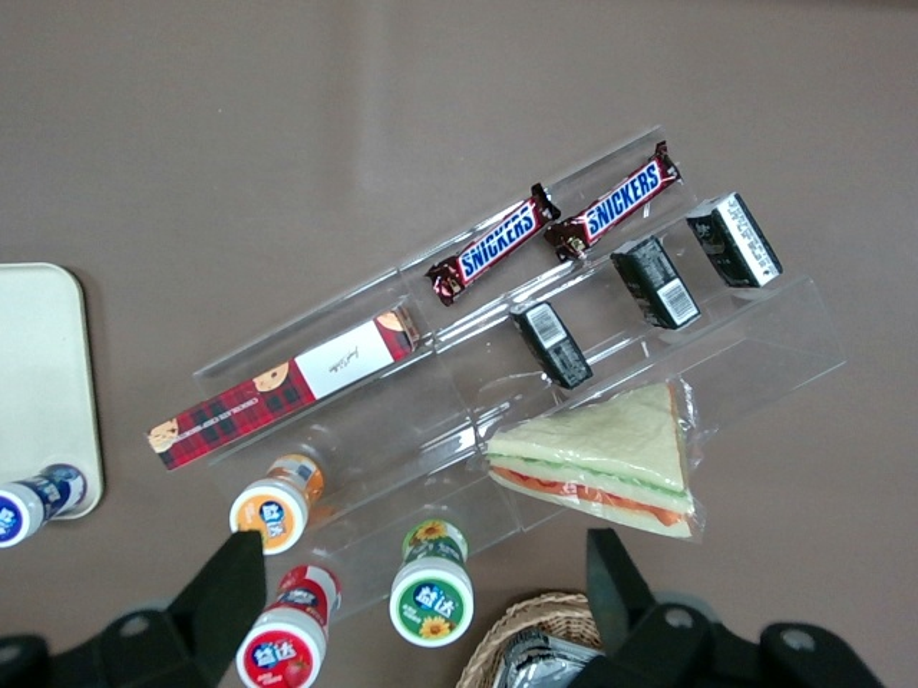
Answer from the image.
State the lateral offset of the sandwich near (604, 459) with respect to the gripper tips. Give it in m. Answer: Right 0.097 m.
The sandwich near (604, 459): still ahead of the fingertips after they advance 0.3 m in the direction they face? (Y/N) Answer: N.
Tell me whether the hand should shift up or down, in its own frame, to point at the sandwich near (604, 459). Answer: Down.
